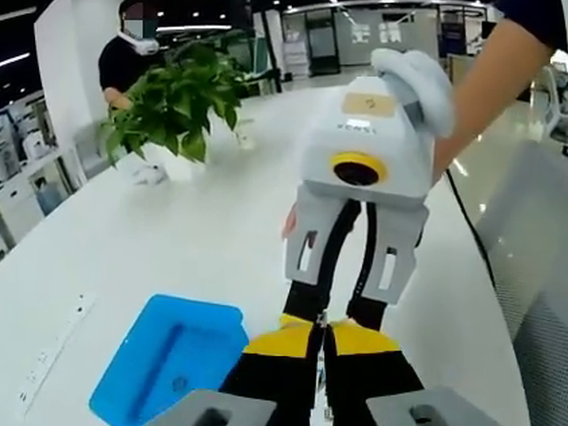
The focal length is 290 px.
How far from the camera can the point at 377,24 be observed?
4.763 m

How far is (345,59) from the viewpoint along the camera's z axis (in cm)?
539.2

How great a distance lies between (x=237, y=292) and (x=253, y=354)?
286 mm

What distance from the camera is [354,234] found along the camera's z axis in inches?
16.33

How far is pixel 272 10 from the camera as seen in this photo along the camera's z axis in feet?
16.525

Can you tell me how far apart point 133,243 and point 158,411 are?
358 mm

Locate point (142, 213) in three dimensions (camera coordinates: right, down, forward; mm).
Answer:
(-338, 4, 613)

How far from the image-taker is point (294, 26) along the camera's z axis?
202.51 inches

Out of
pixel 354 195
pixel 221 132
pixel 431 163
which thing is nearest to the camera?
pixel 431 163

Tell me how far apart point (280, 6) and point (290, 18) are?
372 mm

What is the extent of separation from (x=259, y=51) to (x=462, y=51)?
208.76 inches

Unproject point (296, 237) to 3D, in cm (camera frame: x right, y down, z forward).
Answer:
(0.8, 1.6, 18.4)

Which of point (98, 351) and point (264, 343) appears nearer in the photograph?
point (264, 343)

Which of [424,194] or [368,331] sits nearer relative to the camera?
[368,331]

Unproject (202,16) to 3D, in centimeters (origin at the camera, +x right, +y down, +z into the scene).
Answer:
(-175.1, -382.3, 448.3)

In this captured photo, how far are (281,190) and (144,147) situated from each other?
39.7 cm

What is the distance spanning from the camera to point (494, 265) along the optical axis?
30.2cm

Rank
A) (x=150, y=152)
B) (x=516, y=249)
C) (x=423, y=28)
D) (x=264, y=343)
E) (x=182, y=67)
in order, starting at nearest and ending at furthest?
(x=264, y=343) → (x=516, y=249) → (x=182, y=67) → (x=150, y=152) → (x=423, y=28)

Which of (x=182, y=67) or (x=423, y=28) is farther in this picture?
(x=423, y=28)

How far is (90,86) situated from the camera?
2.284 meters

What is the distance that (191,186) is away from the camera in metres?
0.684

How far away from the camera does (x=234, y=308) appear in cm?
27.0

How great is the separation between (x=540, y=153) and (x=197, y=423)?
15.96 inches
